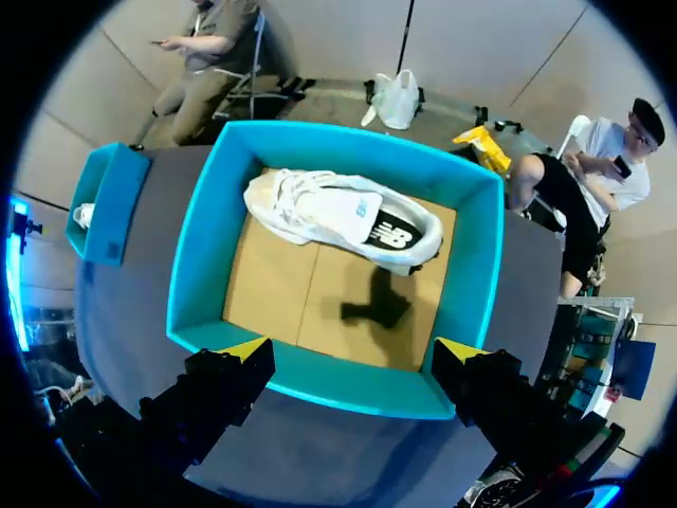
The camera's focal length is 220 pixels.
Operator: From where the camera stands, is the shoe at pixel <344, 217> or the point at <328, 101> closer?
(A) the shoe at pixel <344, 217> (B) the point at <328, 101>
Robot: A
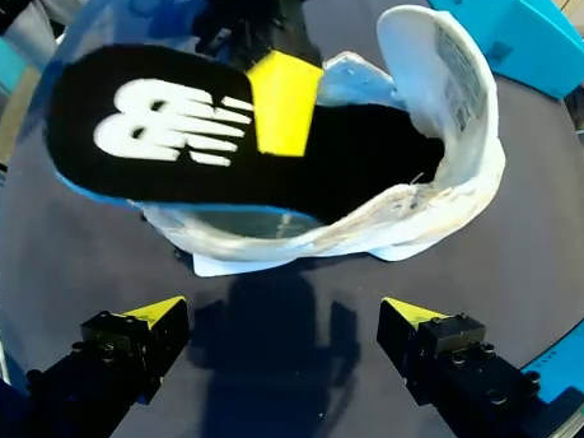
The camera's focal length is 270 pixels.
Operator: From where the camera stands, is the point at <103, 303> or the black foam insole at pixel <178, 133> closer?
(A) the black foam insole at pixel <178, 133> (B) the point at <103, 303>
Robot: A
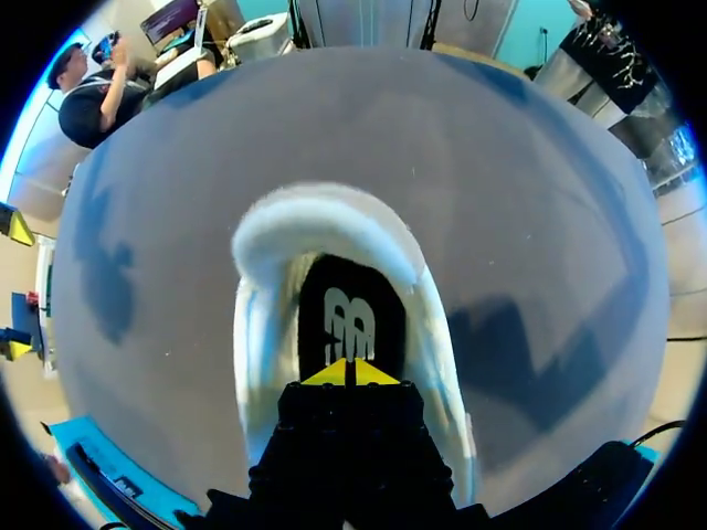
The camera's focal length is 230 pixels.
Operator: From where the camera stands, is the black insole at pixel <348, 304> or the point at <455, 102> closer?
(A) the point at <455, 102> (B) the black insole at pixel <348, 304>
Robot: B
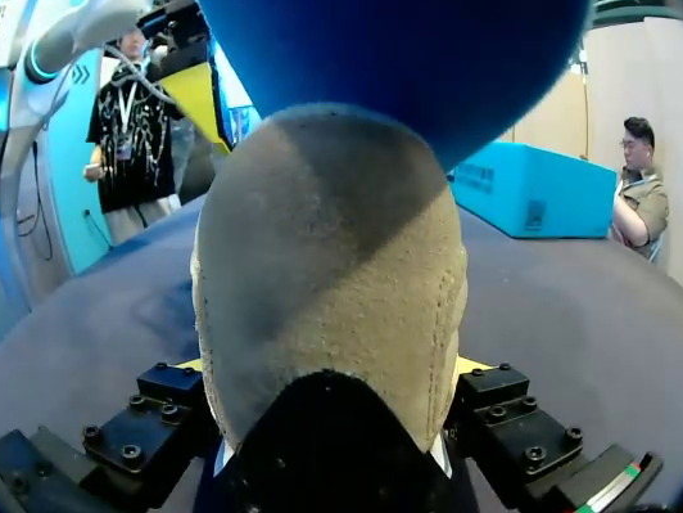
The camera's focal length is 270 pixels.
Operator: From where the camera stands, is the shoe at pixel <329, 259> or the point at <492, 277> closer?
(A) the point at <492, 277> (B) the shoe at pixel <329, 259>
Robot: B
